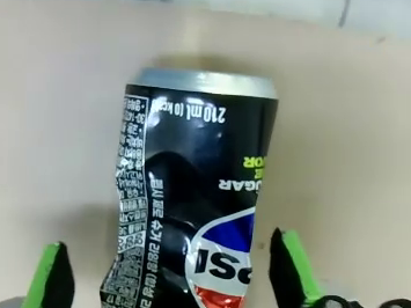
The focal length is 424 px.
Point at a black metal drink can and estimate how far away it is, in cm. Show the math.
Position in the image: (191, 241)
Endpoints: (118, 222), (253, 238)
Size in the image = √((253 − 118)² + (238 − 222)²) = 136 px
Actual size ≈ 4.5 cm
Distance = focal length × actual size / size in the image = 424 × 4.5 / 136 = 14.0 cm
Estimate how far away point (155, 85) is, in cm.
12.7
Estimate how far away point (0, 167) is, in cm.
17.9
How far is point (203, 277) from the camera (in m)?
0.134
